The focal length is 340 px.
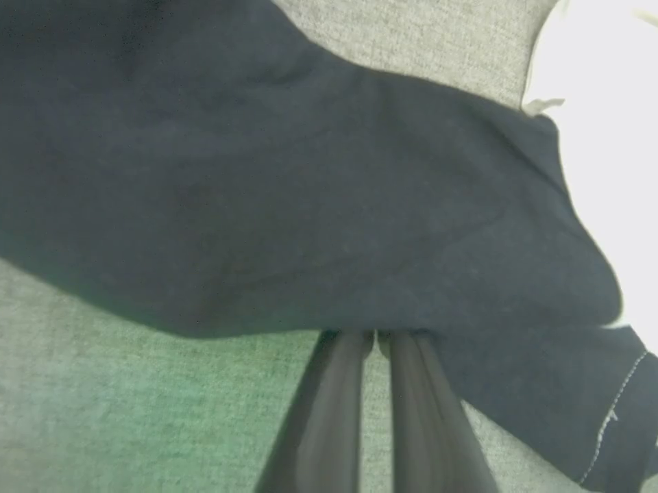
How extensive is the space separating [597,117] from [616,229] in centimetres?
5.0

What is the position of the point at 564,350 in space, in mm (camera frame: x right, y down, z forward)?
(93, 42, 125)

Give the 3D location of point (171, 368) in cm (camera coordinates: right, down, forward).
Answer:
(-4.6, 3.6, 10.3)

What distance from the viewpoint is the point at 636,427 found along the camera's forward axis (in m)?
0.13

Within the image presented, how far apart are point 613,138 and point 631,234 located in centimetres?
4.3

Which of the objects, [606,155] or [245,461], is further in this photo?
[606,155]

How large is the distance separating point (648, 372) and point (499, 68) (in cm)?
14.5

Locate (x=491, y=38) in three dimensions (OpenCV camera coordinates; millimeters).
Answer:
(60, -78, 116)

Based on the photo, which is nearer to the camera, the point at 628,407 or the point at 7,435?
the point at 7,435

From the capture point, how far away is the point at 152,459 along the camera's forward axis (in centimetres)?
10.1

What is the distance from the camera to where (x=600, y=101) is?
0.13m

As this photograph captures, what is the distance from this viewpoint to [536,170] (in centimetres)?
12.5

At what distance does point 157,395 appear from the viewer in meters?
0.10

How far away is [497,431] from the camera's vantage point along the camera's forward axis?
4.91 inches

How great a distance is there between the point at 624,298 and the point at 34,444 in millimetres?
211

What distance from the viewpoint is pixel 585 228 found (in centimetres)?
12.9

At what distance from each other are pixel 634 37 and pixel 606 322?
126 mm

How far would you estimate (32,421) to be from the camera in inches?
3.72

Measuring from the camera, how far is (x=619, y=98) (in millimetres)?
131

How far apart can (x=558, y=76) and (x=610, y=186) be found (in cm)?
5.3
